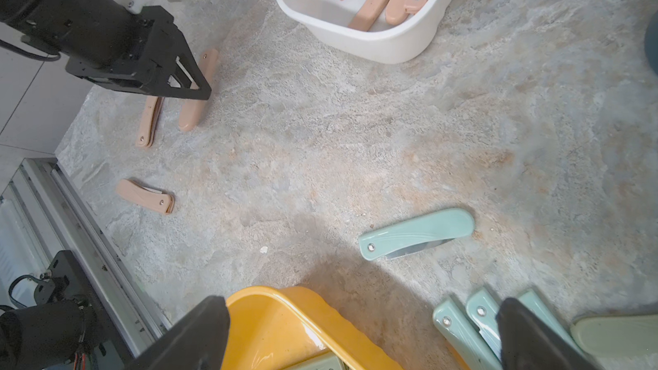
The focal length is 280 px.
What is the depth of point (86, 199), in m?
0.41
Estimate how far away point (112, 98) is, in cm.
44.3
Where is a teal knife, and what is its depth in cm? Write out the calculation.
Location: (433, 229)
Endpoints: (360, 251), (472, 217)
Size in the image = √((472 − 360)² + (251 − 217)²) = 117 px
Physical size ≈ 9.9 cm
Distance = focal length × physical size / size in the image = 280 × 9.9 / 117 = 23.7 cm
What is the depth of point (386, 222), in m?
0.26
